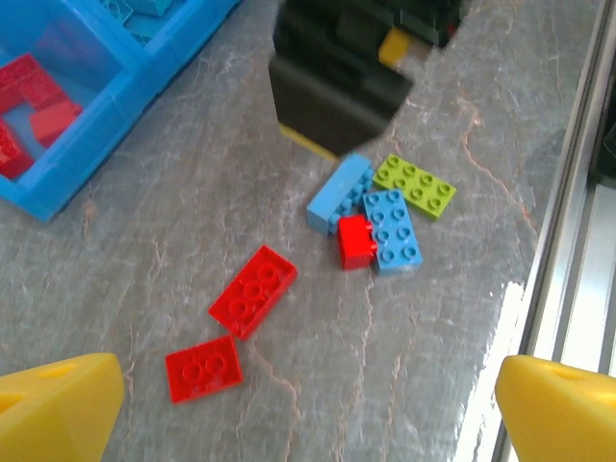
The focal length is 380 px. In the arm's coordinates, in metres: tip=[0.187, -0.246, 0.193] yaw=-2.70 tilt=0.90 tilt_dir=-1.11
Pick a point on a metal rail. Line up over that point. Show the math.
Metal rail: at (568, 241)
Spot straight below the gripper: (319, 397)
Gap right in the picture ≈ 0.197 m
Gap up in the picture ≈ 0.109 m
Picture right, in the arm's axes = (cos(yaw), sin(yaw)) = (cos(-2.70), sin(-2.70)) = (-0.904, -0.427)
Picture up, in the arm's axes = (-sin(yaw), cos(yaw)) = (0.427, -0.904)
Move = gap right × picture right + gap up × picture up = 0.197 × (-0.904, -0.427) + 0.109 × (0.427, -0.904) = (-0.132, -0.183) m
New position = tip + move = (0.187, -0.246) + (-0.132, -0.183) = (0.055, -0.429) m
Distance to move = √((-0.132)² + (-0.183)²) = 0.226 m
Lined up to begin with (within 0.02 m)? 0.226 ≥ 0.02, so no
